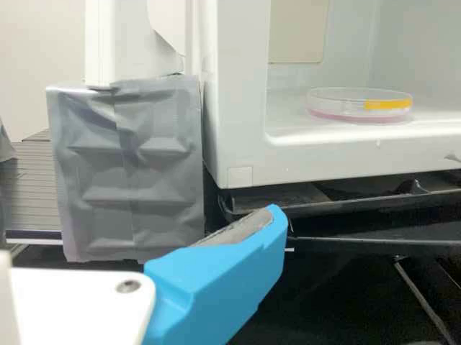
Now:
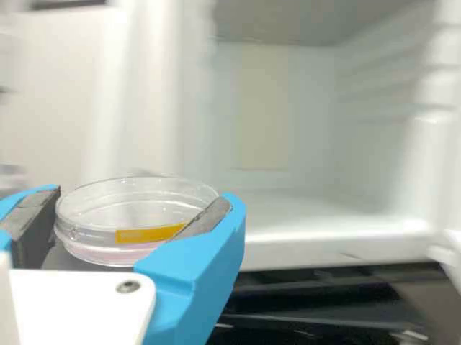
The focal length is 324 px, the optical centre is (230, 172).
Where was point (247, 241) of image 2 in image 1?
[323, 140]
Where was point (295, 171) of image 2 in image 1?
[334, 65]
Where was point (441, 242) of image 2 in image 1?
out of view
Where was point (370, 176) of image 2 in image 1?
[444, 63]
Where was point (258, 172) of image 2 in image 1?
[288, 67]
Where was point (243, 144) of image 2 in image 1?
[270, 28]
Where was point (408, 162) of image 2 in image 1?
out of view
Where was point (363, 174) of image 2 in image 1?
[432, 62]
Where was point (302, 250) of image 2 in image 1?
[393, 151]
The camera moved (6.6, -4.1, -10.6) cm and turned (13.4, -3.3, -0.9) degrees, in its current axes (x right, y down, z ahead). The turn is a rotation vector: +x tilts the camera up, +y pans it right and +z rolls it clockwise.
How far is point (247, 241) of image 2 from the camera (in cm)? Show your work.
In image 1: (323, 140)
Lens distortion: small
With the camera's turn undone = (323, 140) rotated by (-13.4, 3.3, 0.9) degrees = (344, 218)
Parallax in x = 344 - 247 = 97 px
Pixels from centre = 344 - 230 = 114 px
Depth = (focal length · move right - pixels from centre · move ahead) / parallax = (324 · 6.6 - 114 · (-10.6)) / 97 = (2138.4 - (-1208.4)) / 97 = 3346.8 / 97 = 34.5 cm
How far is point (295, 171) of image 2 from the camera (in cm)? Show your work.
In image 1: (334, 65)
Lens distortion: small
With the camera's turn undone = (334, 65) rotated by (-13.4, 3.3, 0.9) degrees = (351, 145)
Parallax in x = 351 - 295 = 56 px
Pixels from centre = 351 - 230 = 121 px
Depth = (focal length · move right - pixels from centre · move ahead) / parallax = (324 · 6.6 - 121 · (-10.6)) / 56 = (2138.4 - (-1282.6)) / 56 = 3421 / 56 = 61.1 cm
